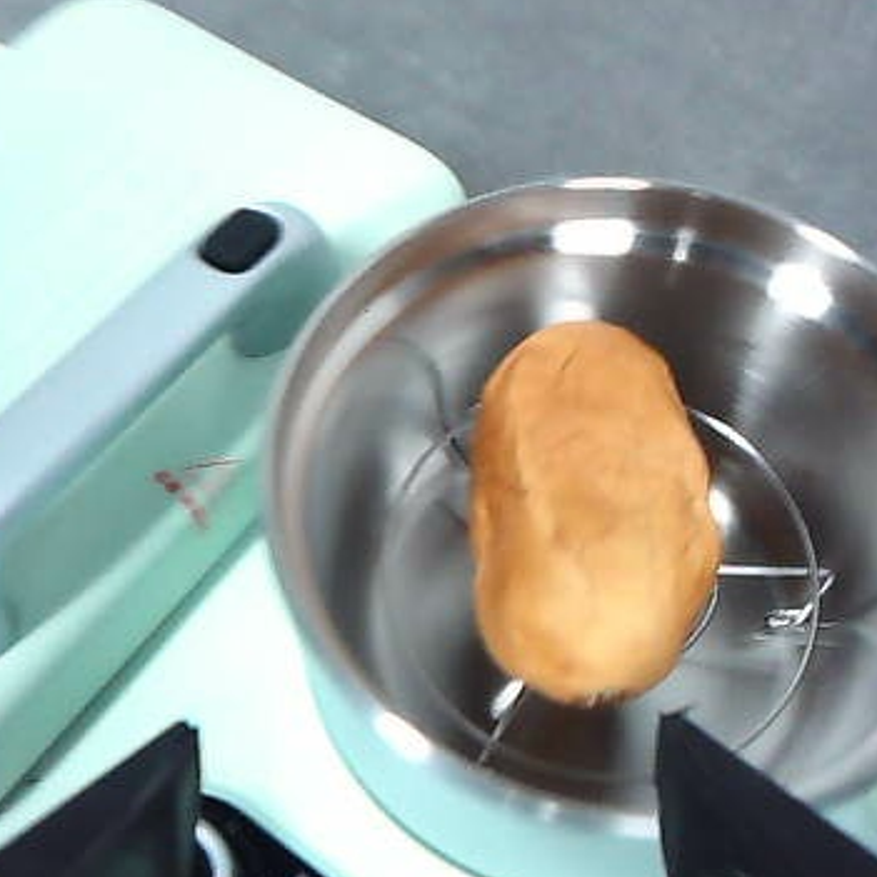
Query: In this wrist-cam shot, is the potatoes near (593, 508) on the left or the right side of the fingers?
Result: Pretty sure it's right.
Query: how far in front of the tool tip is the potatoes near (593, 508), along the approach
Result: 0.112 m in the pointing direction.
